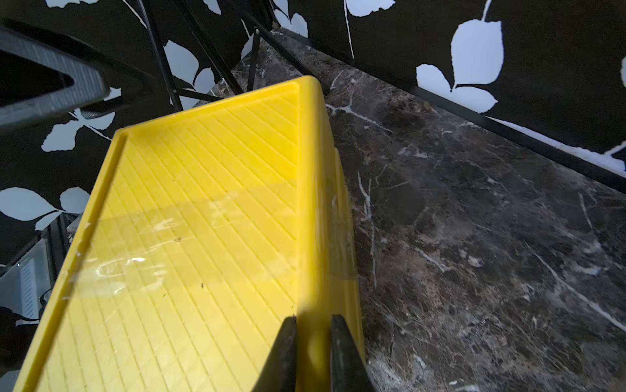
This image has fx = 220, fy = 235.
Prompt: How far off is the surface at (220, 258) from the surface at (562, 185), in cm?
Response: They're about 40.5 centimeters apart.

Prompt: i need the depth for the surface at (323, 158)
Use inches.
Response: It's roughly 5.2 inches from the lens.

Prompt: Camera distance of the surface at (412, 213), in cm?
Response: The camera is 31.7 centimeters from the surface at (412, 213).

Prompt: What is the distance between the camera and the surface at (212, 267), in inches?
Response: Somewhere near 4.9 inches.

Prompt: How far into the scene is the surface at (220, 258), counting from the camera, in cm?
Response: Roughly 12.4 centimeters.

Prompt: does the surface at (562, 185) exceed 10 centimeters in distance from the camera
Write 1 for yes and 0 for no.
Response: 1

